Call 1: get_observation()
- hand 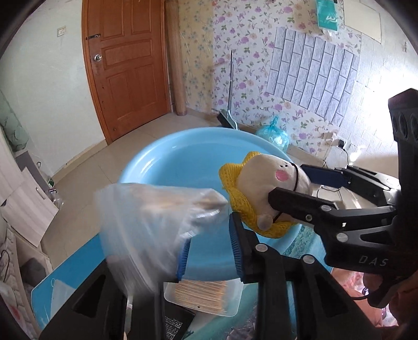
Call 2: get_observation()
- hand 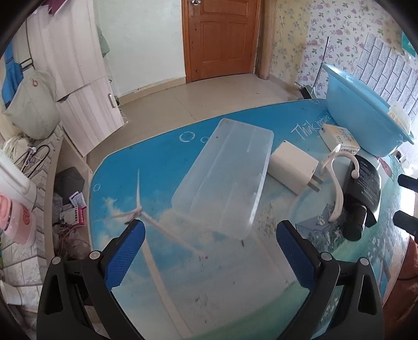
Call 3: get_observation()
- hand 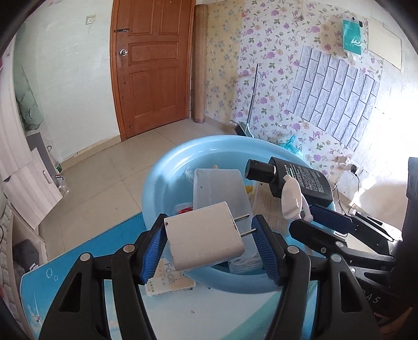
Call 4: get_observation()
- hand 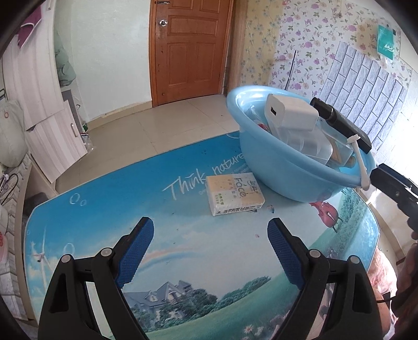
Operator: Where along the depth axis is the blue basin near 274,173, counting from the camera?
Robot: approx. 0.17 meters
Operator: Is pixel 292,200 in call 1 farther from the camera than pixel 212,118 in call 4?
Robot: no
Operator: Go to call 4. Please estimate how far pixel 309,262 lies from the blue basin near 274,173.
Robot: approx. 0.12 meters
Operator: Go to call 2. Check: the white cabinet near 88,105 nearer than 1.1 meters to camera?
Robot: yes
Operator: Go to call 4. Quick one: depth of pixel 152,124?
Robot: approx. 1.27 meters
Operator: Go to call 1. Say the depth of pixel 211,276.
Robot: approx. 0.11 meters
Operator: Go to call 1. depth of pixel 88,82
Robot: approx. 0.91 meters
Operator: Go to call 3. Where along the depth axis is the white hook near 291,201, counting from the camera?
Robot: approx. 0.13 meters
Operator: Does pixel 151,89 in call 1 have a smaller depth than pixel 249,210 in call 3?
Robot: no
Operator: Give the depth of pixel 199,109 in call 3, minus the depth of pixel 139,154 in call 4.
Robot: 0.72 meters
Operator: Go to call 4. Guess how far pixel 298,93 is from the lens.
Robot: approx. 1.14 meters
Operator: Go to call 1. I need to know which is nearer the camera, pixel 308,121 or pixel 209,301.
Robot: pixel 209,301
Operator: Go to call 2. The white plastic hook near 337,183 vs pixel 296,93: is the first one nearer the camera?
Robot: yes
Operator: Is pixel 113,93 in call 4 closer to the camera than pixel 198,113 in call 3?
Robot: yes
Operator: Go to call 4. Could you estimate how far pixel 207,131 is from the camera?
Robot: approx. 1.27 meters
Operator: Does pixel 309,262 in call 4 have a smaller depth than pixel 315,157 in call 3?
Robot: yes
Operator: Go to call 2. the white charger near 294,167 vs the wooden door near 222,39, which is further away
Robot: the wooden door
